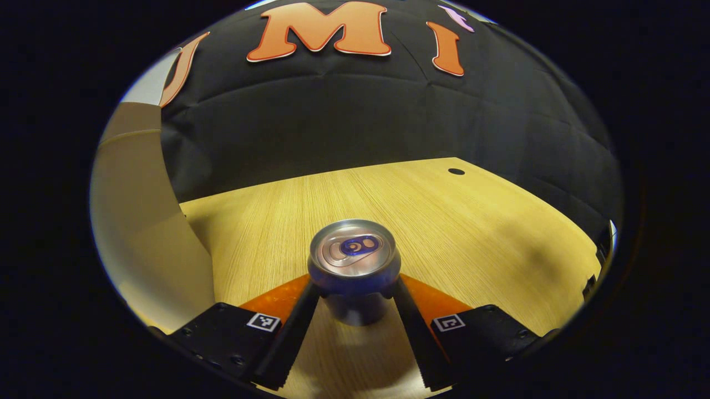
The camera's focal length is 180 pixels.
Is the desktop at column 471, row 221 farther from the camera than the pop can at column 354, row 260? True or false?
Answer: true
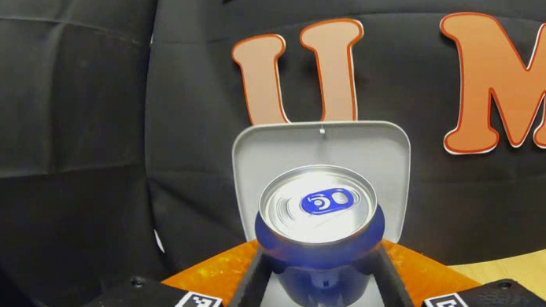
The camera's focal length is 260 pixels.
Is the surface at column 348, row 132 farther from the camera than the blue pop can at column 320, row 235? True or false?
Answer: true
